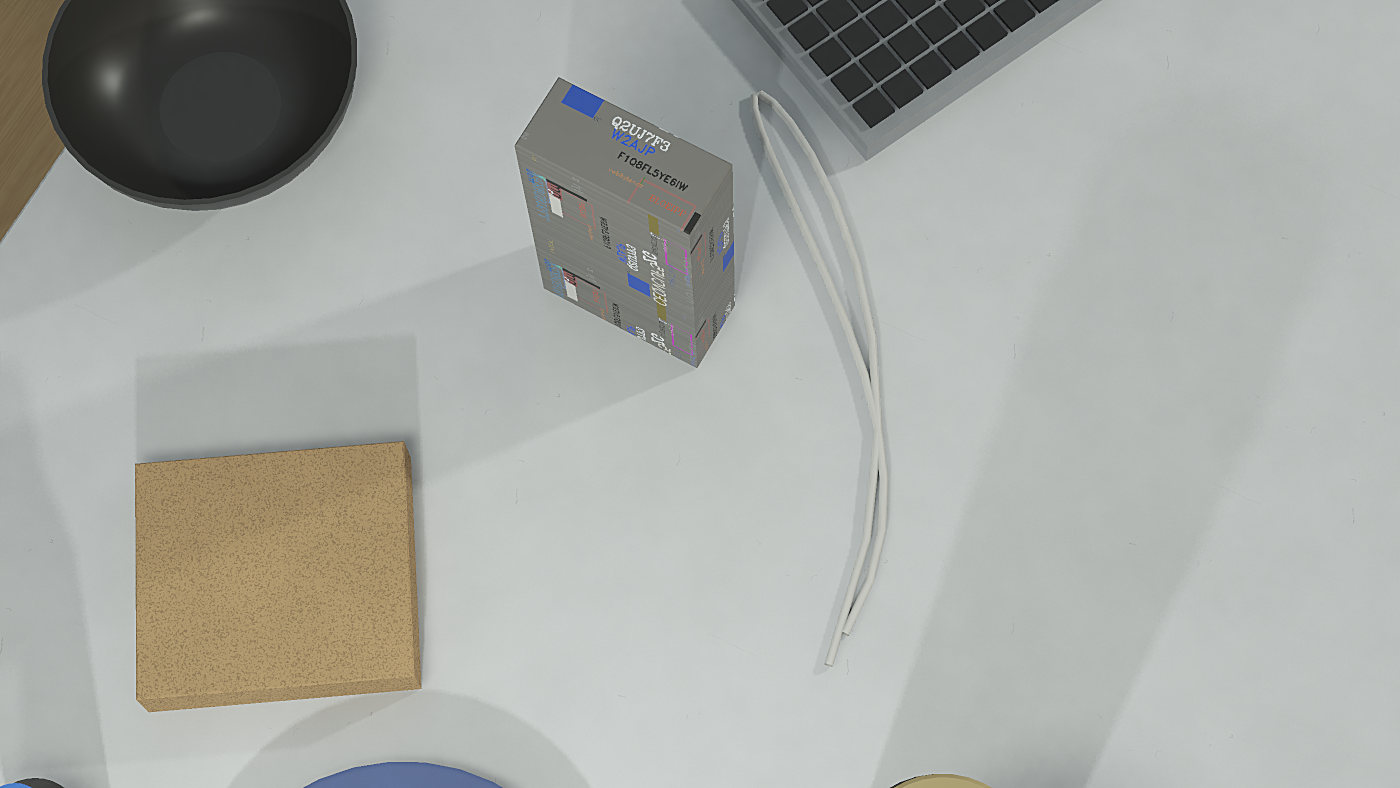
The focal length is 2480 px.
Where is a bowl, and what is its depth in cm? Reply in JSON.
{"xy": [198, 93], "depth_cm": 133.5}
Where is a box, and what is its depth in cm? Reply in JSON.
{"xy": [275, 577], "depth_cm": 121.7}
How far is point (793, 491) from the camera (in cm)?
125.7
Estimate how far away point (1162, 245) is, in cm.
129.9
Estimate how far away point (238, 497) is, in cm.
123.2
